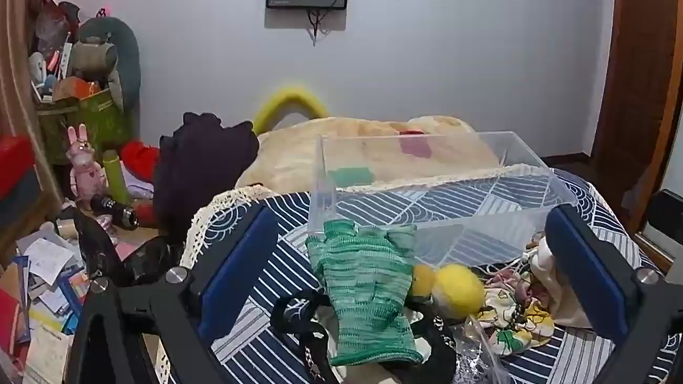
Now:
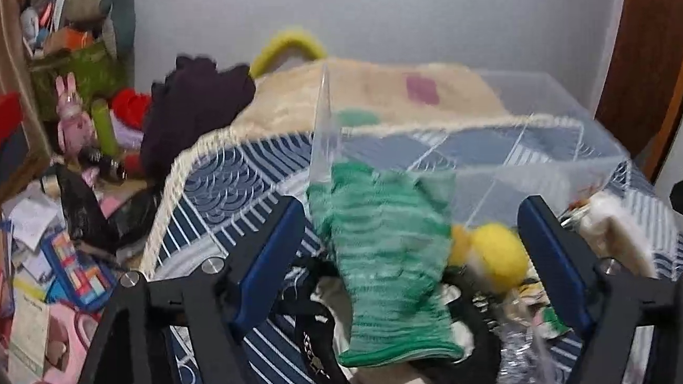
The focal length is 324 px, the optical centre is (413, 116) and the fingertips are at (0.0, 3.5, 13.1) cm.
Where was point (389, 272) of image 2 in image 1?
[364, 298]
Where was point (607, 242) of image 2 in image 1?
[553, 277]
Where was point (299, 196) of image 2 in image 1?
[299, 245]
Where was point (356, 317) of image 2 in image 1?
[341, 329]
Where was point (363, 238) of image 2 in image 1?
[346, 275]
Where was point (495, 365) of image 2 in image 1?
[451, 371]
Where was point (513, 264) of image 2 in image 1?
[469, 296]
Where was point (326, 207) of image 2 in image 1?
[319, 253]
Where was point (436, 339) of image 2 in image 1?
[401, 347]
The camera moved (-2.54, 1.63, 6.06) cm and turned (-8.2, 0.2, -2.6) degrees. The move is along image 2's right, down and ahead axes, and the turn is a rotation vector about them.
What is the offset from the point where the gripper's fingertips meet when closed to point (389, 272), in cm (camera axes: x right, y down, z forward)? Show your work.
Same point in image 1: (364, 298)
Lens distortion: too large to triangulate
Depth by eye ≈ 13.5 cm
Right of the camera ≈ -1.1 cm
Down from the camera ≈ 7.1 cm
Offset = (right, down, depth) - fingertips = (-1.1, 7.1, 13.5) - (0.0, 3.5, 13.1) = (-1.1, 3.6, 0.4) cm
Would closing now pinch that exact spot? no
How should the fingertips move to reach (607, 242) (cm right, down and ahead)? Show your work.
Same point in image 1: (553, 277)
Lens distortion: too large to triangulate
Depth by eye ≈ 18.6 cm
Right of the camera ≈ 13.8 cm
Down from the camera ≈ 8.9 cm
Offset = (right, down, depth) - fingertips = (13.8, 8.9, 18.6) - (0.0, 3.5, 13.1) = (13.8, 5.4, 5.5) cm
Would closing now pinch that exact spot? no
